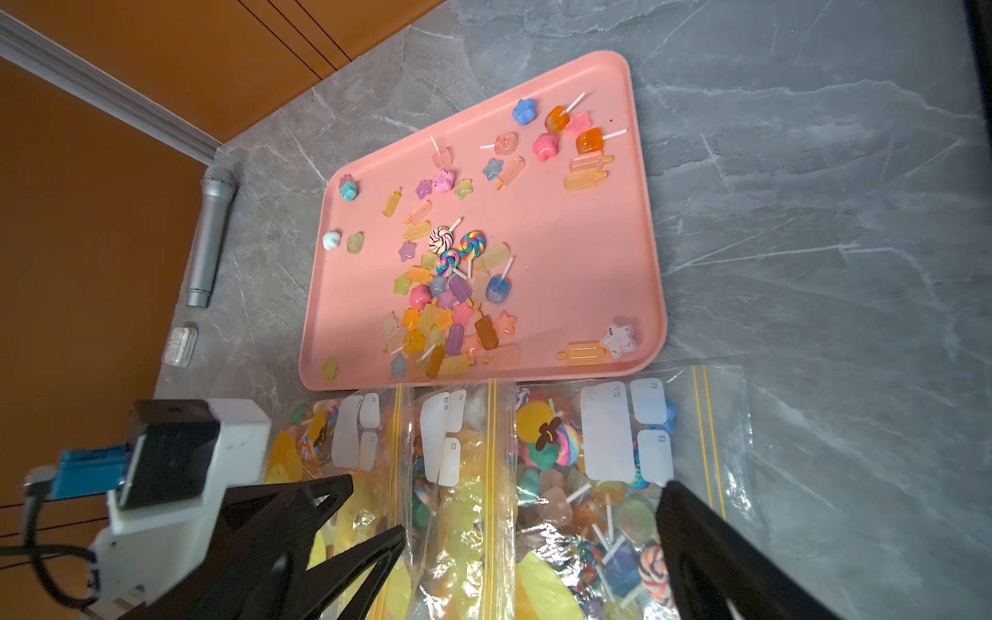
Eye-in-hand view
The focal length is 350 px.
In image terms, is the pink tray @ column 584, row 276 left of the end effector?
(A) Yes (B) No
B
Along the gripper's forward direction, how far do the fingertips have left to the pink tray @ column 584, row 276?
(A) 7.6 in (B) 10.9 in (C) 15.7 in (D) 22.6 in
A
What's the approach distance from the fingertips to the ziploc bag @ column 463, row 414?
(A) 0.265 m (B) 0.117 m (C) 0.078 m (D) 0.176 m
B
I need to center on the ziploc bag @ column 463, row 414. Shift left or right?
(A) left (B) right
A
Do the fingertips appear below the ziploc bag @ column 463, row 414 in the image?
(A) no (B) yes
B
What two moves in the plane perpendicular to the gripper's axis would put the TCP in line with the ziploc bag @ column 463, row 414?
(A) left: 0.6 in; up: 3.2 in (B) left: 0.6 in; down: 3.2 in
B
